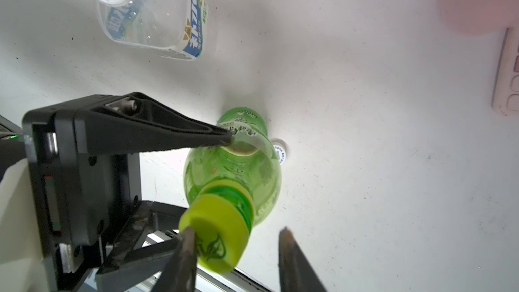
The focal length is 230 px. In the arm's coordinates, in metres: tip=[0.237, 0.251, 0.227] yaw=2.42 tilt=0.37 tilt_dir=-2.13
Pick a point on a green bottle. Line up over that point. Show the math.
Green bottle: pixel (220, 171)
Spot straight below the gripper: (236, 243)
Gap right in the picture ≈ -0.012 m
Gap up in the picture ≈ 0.014 m
Picture right, in the arm's axes = (cos(yaw), sin(yaw)) = (cos(2.42), sin(2.42)) = (-0.751, 0.661)
Picture up, in the arm's axes = (-sin(yaw), cos(yaw)) = (-0.661, -0.751)
Move = gap right × picture right + gap up × picture up = -0.012 × (-0.751, 0.661) + 0.014 × (-0.661, -0.751) = (0.000, -0.018) m
Target = tip + move = (0.237, 0.251) + (0.000, -0.018) = (0.237, 0.233) m
Length of the move = √(0.000² + (-0.018)²) = 0.018 m
Already lined up (within 0.02 m)? 0.018 < 0.02, so yes
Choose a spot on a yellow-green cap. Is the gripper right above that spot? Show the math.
Yellow-green cap: pixel (218, 223)
Spot straight below the gripper: (236, 243)
Gap right in the picture ≈ -0.008 m
Gap up in the picture ≈ 0.008 m
Picture right, in the arm's axes = (cos(yaw), sin(yaw)) = (cos(2.42), sin(2.42)) = (-0.751, 0.661)
Picture up, in the arm's axes = (-sin(yaw), cos(yaw)) = (-0.661, -0.751)
Move = gap right × picture right + gap up × picture up = -0.008 × (-0.751, 0.661) + 0.008 × (-0.661, -0.751) = (0.001, -0.011) m
Target = tip + move = (0.237, 0.251) + (0.001, -0.011) = (0.238, 0.240) m
Length of the move = √(0.001² + (-0.011)²) = 0.011 m
Lined up (within 0.02 m)? 0.011 < 0.02, so yes
